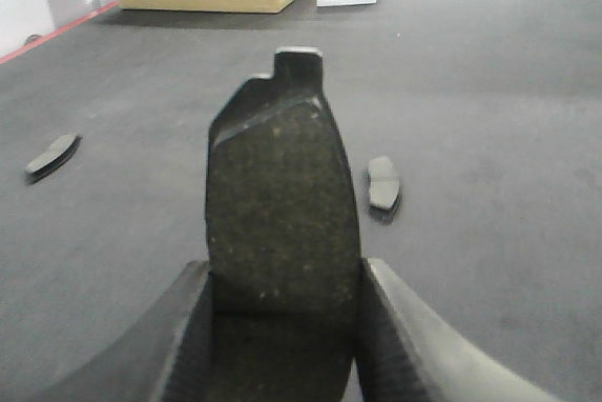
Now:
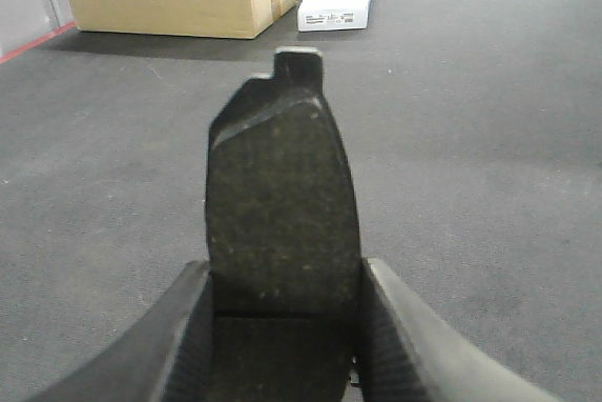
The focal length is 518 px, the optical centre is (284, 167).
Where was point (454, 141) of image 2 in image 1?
[453, 81]
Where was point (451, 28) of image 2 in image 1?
[449, 2]
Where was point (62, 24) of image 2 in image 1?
[103, 4]
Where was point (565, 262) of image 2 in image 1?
[536, 152]
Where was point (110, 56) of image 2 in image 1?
[154, 28]
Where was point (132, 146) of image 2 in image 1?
[190, 91]
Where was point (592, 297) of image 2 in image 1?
[554, 170]
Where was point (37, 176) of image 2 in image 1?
[116, 111]
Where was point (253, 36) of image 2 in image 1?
[278, 10]
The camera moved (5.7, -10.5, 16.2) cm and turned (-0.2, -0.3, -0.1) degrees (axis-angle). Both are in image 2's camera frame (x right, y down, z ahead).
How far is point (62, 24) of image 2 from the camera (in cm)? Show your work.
Same point in image 1: (103, 4)
Lens distortion: small
With the camera's turn undone = (103, 4) rotated by (0.2, 0.3, 0.1) degrees = (106, 2)
Parallax in x = 106 - 62 = 44 px
Pixels from centre = 106 - 284 = -178 px
Depth = (focal length × move right - pixels from centre × move ahead) / parallax = (518 × 5.7 - (-178) × 16.2) / 44 = (2952.6 - (-2883.6)) / 44 = 5836.2 / 44 = 132.6 cm
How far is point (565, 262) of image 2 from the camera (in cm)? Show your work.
Same point in image 1: (536, 152)
Lens distortion: small
With the camera's turn undone = (536, 152) rotated by (0.2, 0.3, 0.1) degrees = (539, 151)
Parallax in y = 151 - 262 = -111 px
Pixels from centre = 151 - 167 = -16 px
Depth = (focal length × move down - pixels from centre × move ahead) / parallax = (518 × (-10.5) - (-16) × 16.2) / (-111) = (-5439 - (-259.2)) / (-111) = -5179.8 / (-111) = 46.7 cm
